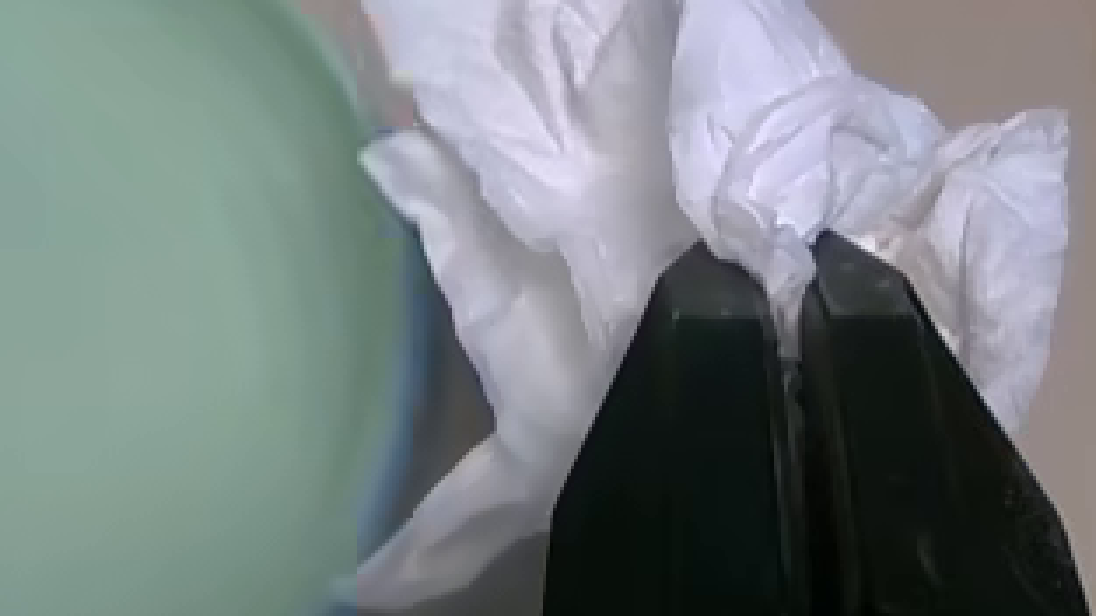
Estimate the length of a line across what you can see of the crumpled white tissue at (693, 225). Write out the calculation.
True size ≈ 6.2 cm
Edges: (418, 228), (1065, 221)
Size in pixels = √((1065 - 418)² + (228 - 221)²) = 647 px
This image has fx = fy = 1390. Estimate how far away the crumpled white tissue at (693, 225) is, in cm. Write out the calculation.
Depth = focal length × true size / size in pixels = 1390 × 6.2 / 647 = 13.3 cm
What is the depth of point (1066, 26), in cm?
27.0
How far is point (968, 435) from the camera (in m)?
0.091
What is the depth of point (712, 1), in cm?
13.5
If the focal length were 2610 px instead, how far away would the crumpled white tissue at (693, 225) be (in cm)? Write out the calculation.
Depth = focal length × true size / size in pixels = 2610 × 6.2 / 647 = 25.0 cm
